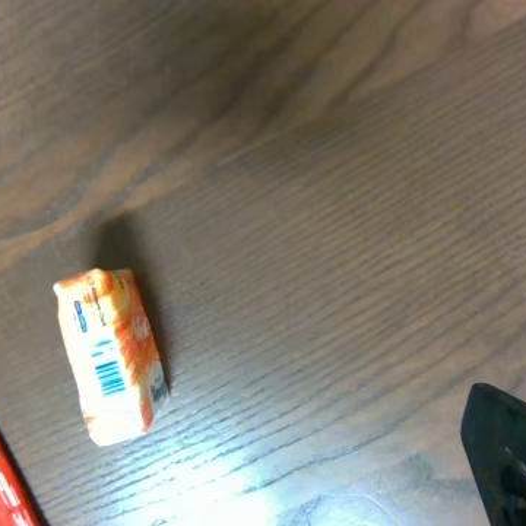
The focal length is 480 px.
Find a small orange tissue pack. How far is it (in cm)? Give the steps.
Position in the image: (111, 349)
Opposite edges: (91, 270), (134, 436)
Apparent span = √((134 − 91)² + (436 − 270)²) = 171 px
Physical span ≈ 7.4 cm
Distance from the camera = focal length × physical span / apparent span = 480 × 7.4 / 171 = 20.8 cm
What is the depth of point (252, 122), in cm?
25.4
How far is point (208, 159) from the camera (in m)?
0.26
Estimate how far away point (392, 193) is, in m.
0.25
